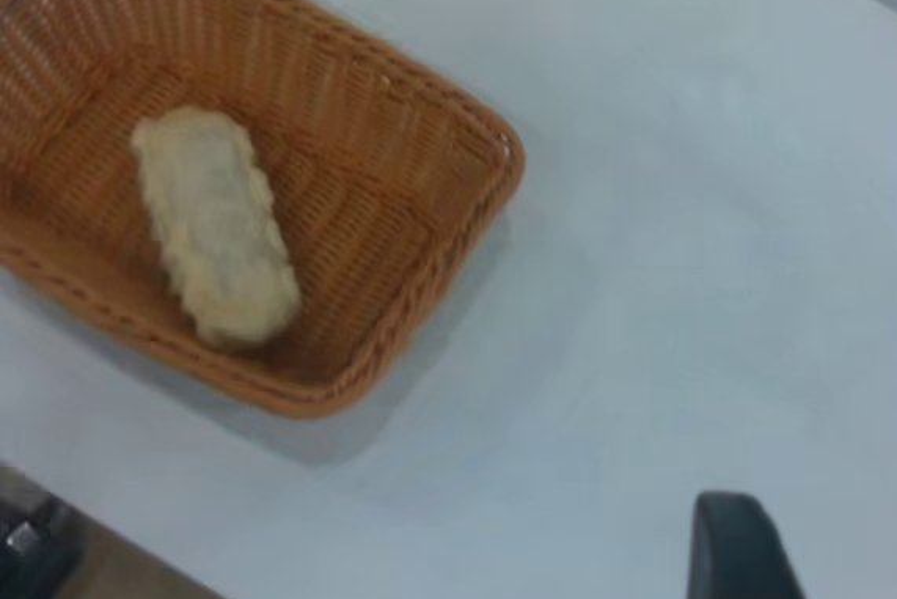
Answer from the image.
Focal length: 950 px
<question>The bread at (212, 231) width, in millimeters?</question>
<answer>60 mm</answer>
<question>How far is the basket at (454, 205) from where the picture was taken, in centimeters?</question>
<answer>53.1 cm</answer>
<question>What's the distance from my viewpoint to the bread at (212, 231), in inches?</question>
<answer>19.6 in</answer>
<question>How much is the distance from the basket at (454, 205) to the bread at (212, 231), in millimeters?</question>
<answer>130 mm</answer>
